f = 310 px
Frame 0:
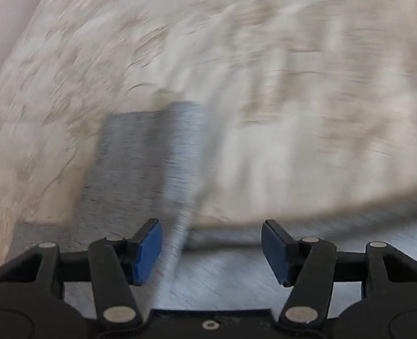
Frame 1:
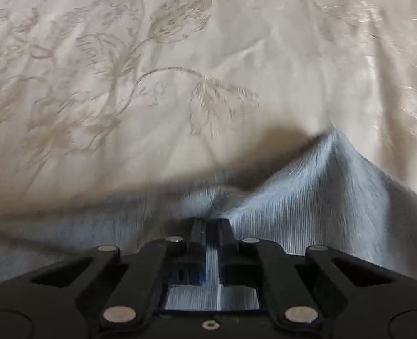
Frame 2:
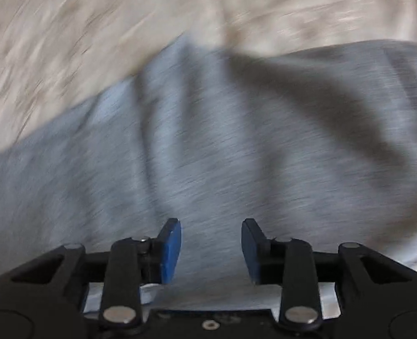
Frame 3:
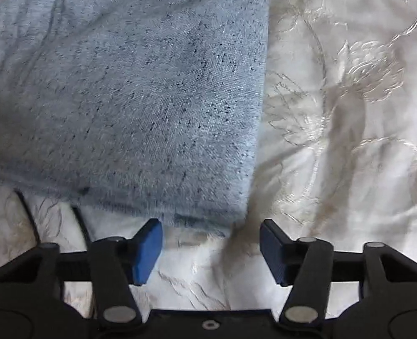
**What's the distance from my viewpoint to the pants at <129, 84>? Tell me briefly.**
Roughly 7.5 inches from the viewpoint.

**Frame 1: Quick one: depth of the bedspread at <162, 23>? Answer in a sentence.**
It's about 8.8 inches away.

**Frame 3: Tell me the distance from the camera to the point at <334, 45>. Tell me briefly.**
8.2 inches from the camera.

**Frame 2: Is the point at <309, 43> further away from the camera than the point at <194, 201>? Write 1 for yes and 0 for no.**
1

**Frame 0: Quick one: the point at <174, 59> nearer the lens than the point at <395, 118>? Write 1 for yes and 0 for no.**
0

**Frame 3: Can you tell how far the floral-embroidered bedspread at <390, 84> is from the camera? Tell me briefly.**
Roughly 7.5 inches from the viewpoint.

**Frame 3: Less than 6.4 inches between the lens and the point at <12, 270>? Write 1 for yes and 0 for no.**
1

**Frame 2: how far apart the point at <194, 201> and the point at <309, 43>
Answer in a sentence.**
That's roughly 7.8 inches.

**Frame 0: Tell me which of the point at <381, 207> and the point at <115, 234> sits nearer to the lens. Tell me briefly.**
Closer: the point at <381, 207>

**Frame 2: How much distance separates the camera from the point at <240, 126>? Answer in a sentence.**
Its depth is about 9.8 inches.

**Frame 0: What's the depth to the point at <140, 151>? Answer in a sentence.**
It's 12.8 inches away.

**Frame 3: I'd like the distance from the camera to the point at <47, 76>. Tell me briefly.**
Roughly 8.2 inches from the viewpoint.

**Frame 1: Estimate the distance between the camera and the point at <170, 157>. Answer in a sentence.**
The depth is 7.3 inches.

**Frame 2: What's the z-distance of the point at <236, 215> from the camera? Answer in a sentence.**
The camera is 8.7 inches from the point at <236, 215>.

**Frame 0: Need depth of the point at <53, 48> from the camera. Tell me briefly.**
23.3 inches or so.

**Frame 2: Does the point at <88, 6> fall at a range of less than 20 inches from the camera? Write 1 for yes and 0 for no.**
1

